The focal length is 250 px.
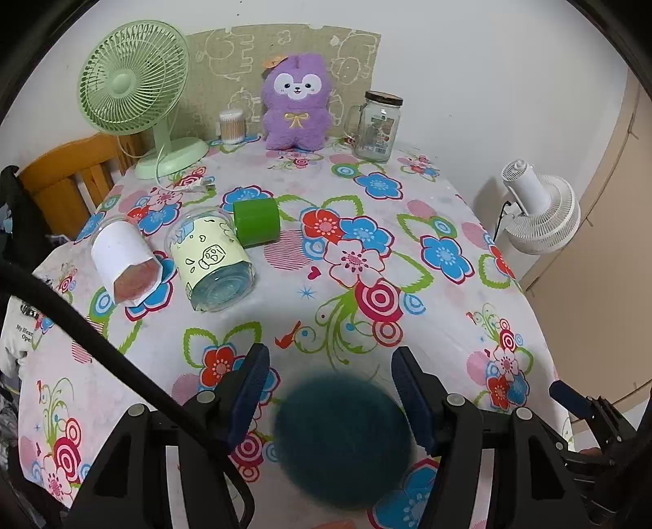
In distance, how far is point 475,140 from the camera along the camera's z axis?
54.6 centimetres

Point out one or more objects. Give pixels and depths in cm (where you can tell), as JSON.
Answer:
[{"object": "flowered table", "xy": [408, 244], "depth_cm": 31.0}, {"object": "green cup", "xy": [257, 222], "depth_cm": 25.0}, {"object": "green fan", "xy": [135, 90]}, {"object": "white cup", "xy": [122, 261], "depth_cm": 17.4}, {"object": "dark teal cup", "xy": [342, 440], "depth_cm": 16.7}, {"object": "yellow-labelled glass cup", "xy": [212, 265]}]

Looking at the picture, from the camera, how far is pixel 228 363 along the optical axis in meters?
0.195

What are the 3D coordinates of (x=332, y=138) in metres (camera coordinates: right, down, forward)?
(0.010, -0.343, 0.519)

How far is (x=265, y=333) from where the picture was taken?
216 millimetres

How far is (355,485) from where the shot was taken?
144 millimetres

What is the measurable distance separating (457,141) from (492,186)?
0.246m

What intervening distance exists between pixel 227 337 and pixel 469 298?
26.8cm

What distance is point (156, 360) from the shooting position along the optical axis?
184 millimetres

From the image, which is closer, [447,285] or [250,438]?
[250,438]

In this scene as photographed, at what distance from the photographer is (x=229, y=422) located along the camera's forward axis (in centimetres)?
6.5

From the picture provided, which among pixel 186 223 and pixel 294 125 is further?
pixel 294 125

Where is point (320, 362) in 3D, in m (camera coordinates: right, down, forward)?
(-0.007, 0.067, 0.207)

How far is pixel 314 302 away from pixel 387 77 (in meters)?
0.543

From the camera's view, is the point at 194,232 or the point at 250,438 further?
the point at 194,232

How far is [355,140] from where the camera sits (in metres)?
0.441

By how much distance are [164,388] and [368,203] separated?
0.349 m

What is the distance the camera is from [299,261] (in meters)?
0.272
